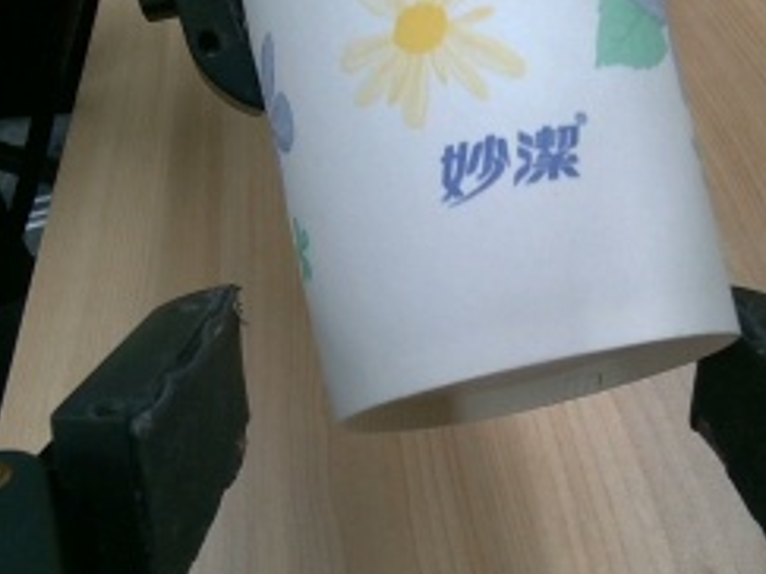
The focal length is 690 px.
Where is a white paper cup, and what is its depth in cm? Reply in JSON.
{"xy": [515, 275], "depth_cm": 7.4}
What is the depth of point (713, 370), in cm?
8.8
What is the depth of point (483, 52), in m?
0.07
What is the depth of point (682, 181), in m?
0.08
